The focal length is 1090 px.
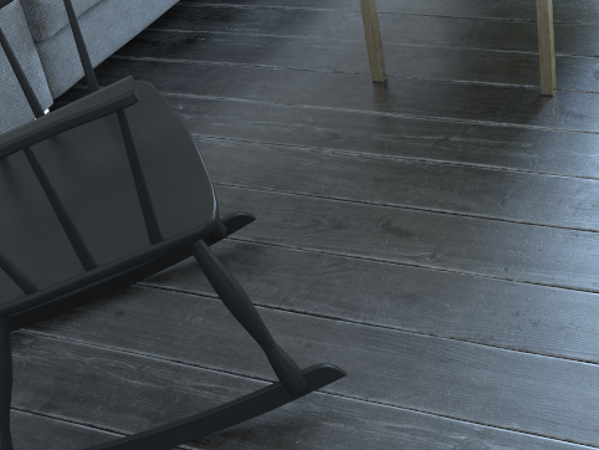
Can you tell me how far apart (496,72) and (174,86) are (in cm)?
82

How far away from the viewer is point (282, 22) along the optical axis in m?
3.03

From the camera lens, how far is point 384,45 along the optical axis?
2797 mm

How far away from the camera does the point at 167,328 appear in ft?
6.55

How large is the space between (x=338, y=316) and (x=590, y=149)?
69 cm

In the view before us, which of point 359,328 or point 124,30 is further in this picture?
point 124,30

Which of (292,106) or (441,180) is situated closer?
(441,180)

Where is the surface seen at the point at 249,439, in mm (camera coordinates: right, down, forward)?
(-77, 334, 1732)

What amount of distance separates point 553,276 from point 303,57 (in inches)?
44.4

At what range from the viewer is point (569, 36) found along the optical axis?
2.67 m

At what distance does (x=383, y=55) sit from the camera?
8.59ft

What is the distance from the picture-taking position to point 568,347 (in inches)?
69.6

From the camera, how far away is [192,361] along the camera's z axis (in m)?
1.91

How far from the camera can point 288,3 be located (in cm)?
313

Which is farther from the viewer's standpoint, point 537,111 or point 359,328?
point 537,111

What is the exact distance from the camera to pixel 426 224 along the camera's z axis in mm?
2122

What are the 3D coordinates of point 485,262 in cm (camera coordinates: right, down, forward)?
(34, 7, 199)

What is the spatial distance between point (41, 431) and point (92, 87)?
0.58m

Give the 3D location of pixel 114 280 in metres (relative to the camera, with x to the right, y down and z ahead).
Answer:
(-0.35, 0.10, 2.10)

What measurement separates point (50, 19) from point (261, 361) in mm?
1106

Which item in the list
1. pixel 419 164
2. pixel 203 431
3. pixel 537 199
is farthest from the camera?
pixel 419 164

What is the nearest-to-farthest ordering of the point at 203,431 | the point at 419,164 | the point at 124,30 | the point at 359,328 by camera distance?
the point at 203,431, the point at 359,328, the point at 419,164, the point at 124,30

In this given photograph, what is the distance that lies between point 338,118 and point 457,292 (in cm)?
72
